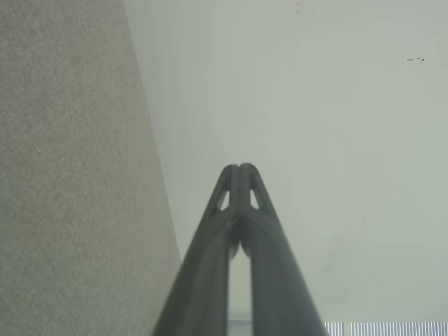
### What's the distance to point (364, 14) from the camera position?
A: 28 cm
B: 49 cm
B: 49 cm

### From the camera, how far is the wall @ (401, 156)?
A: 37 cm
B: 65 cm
B: 65 cm

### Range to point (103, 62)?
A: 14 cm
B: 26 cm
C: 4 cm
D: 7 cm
B: 26 cm

